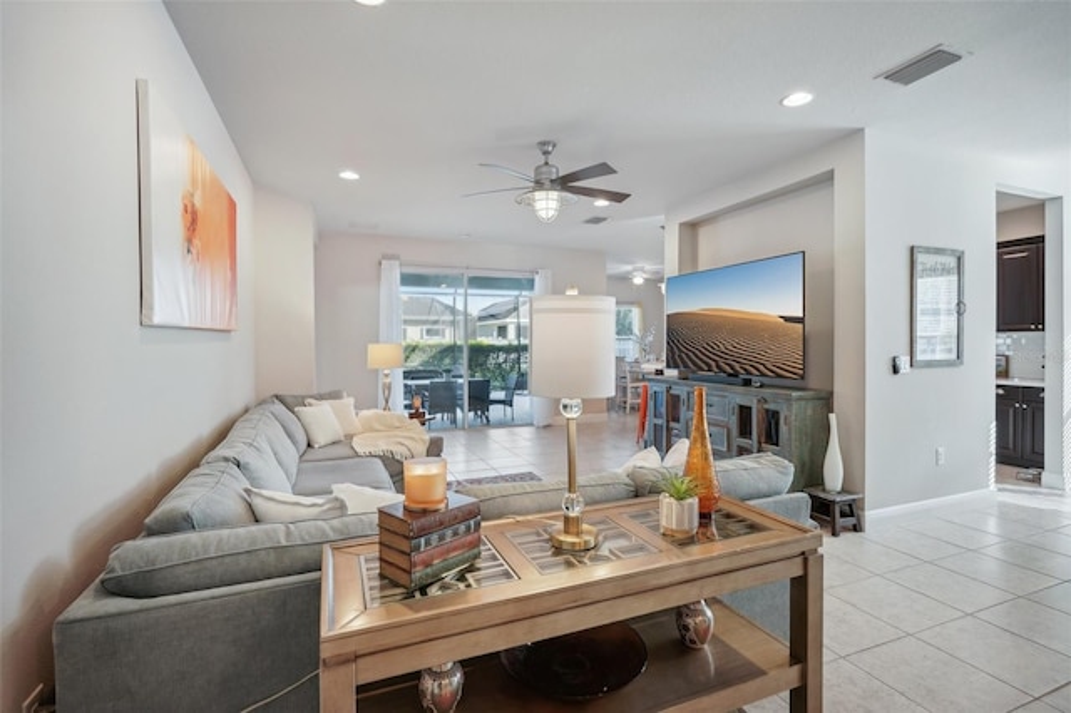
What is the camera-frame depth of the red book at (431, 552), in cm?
113.9
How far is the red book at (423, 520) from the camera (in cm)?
114.8
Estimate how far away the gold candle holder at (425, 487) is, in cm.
115.3
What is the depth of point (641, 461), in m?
2.061
